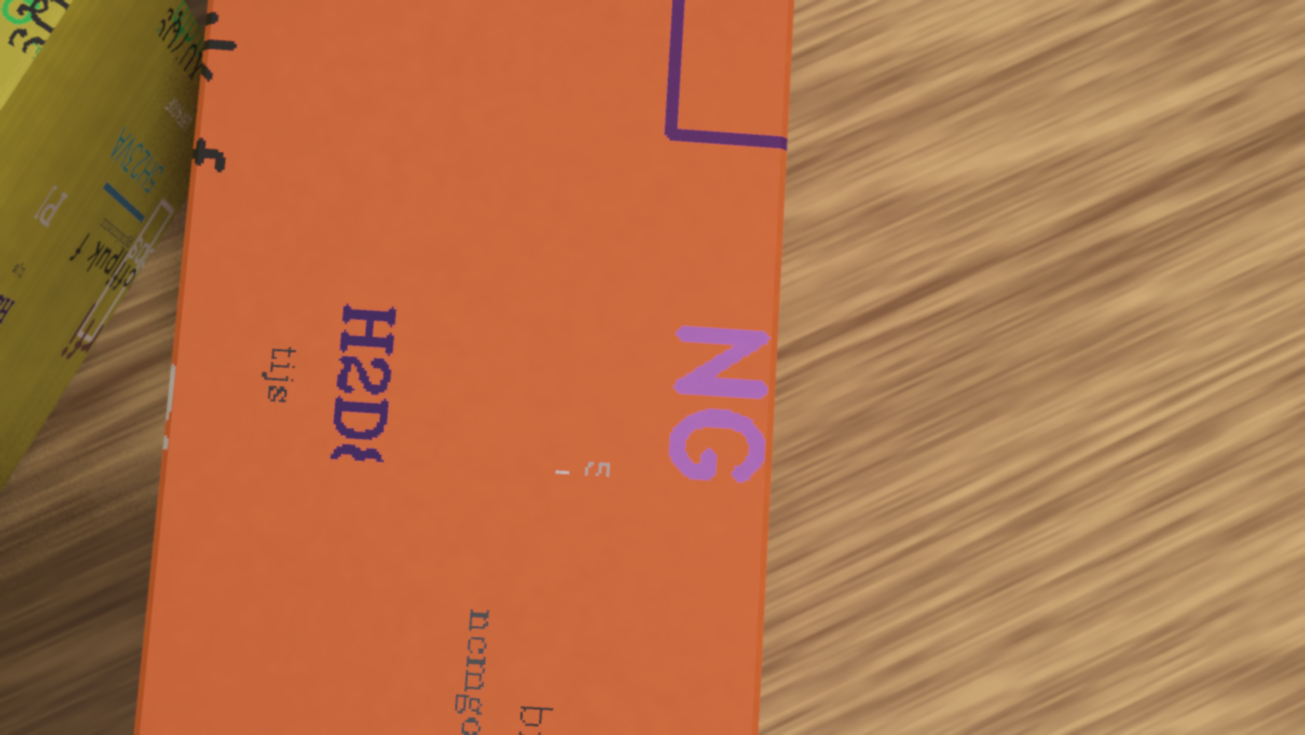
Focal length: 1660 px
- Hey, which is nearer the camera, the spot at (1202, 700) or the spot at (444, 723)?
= spot at (444, 723)
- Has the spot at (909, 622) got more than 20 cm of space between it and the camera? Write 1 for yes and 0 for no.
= 1
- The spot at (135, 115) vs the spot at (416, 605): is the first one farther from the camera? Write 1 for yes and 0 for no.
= 1
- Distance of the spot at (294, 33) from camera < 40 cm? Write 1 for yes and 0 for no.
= 1
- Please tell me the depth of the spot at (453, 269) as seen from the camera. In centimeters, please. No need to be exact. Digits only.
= 19
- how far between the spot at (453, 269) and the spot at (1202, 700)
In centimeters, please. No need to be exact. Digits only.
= 15
